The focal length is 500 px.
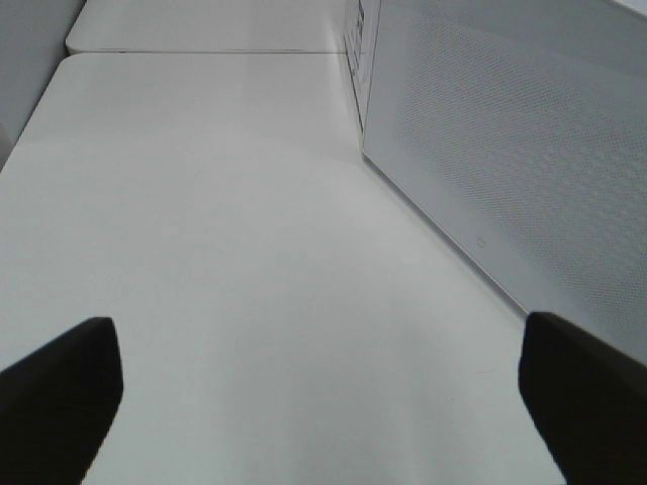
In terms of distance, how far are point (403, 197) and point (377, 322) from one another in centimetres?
14.9

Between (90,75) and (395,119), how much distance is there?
42.1 centimetres

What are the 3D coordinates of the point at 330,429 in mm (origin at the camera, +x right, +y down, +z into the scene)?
(6, 147, 352)

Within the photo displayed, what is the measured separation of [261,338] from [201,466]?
0.324 feet

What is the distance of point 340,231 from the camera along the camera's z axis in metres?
0.473

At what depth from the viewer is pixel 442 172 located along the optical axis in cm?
43.3

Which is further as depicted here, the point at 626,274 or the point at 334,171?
the point at 334,171

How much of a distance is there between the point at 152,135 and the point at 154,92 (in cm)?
8.6

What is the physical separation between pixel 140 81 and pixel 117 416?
0.434 metres

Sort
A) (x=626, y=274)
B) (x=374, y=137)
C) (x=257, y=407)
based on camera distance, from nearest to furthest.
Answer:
(x=626, y=274)
(x=257, y=407)
(x=374, y=137)

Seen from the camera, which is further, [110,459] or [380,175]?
[380,175]

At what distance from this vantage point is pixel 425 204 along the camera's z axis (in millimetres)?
476

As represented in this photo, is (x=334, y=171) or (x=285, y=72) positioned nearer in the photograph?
(x=334, y=171)

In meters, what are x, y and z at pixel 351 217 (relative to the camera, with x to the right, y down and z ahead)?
(0.029, -0.003, 0.485)

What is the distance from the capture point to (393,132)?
0.480 m

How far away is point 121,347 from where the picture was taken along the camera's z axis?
394 mm

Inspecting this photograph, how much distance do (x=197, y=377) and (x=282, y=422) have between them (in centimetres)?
7.4

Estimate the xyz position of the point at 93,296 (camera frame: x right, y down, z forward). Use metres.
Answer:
(-0.193, 0.064, 0.426)

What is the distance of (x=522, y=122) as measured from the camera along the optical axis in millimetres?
337

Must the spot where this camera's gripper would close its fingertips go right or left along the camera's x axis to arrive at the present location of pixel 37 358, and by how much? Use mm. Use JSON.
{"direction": "left", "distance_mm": 54}

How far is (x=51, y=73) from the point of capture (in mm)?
655

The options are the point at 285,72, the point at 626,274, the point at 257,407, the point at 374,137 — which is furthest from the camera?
the point at 285,72

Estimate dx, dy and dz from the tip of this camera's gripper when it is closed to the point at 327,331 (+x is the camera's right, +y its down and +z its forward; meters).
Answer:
(0.005, 0.058, 0.282)

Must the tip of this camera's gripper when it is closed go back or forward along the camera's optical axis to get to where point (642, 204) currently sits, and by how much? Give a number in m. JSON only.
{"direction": "forward", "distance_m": 0.161}

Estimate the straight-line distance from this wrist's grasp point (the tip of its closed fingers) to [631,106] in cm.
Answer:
23.9

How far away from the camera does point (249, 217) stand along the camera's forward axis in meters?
0.485

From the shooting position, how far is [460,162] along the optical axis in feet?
1.337
